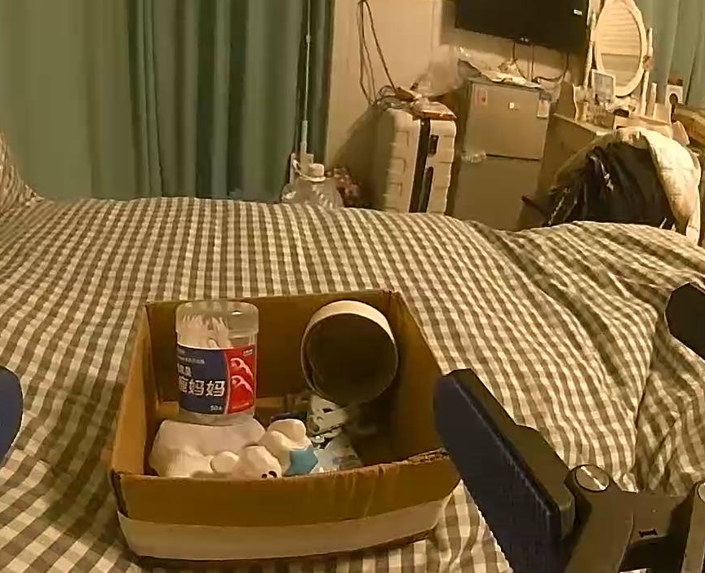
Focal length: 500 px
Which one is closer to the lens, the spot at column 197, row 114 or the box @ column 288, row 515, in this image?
box @ column 288, row 515
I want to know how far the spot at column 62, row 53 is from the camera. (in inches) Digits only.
48.1
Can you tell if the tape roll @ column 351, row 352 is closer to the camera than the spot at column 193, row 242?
yes
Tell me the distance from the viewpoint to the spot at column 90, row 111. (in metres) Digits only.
1.551
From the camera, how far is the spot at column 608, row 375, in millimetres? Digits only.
547
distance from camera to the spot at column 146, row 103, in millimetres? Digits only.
2093
